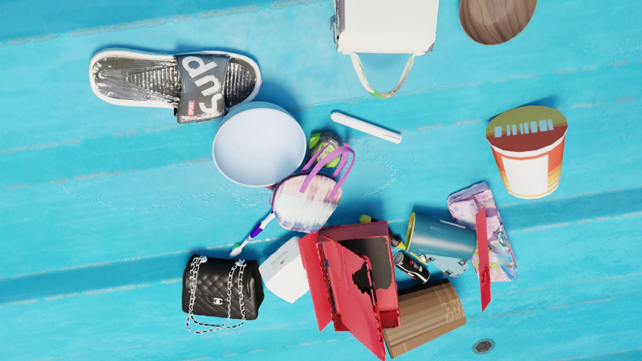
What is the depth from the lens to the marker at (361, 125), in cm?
79.6
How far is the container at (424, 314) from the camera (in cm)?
96.2
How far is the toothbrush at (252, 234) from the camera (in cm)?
87.8
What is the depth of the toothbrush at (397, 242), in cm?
92.0
